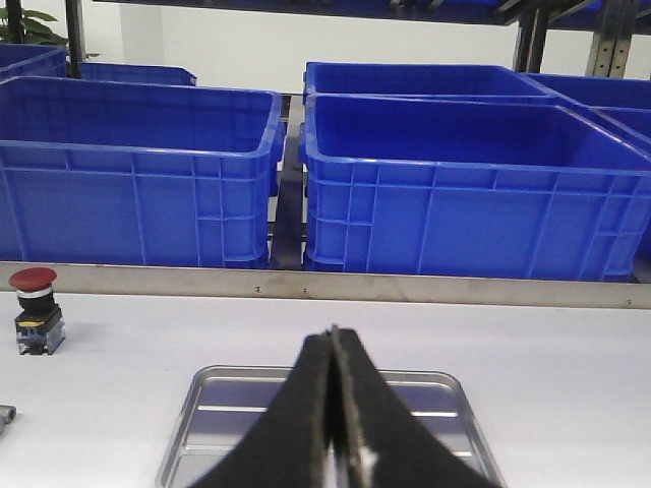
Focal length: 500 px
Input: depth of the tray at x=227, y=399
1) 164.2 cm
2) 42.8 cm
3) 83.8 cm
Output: 2)
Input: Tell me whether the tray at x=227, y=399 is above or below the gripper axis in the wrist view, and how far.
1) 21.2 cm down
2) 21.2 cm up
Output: 1)
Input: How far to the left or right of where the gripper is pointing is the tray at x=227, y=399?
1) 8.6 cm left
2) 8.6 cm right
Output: 1)
